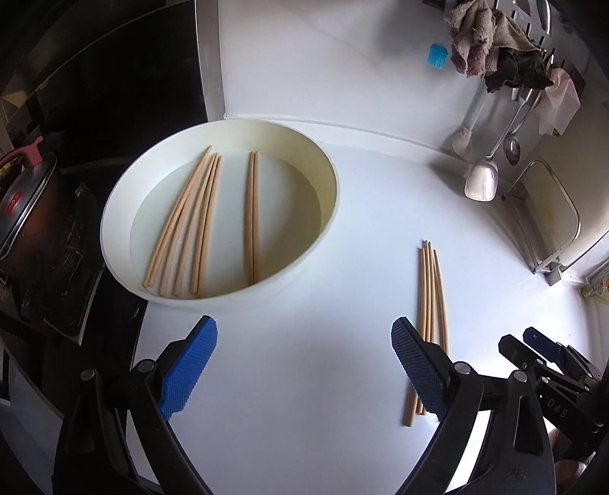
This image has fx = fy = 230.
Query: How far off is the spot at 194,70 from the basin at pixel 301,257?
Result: 32.1 cm
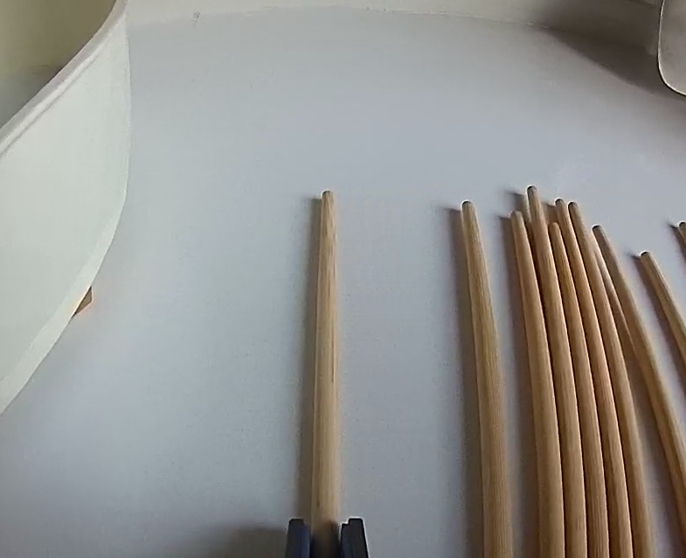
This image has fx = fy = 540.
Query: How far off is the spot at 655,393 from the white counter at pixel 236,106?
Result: 21.3 cm
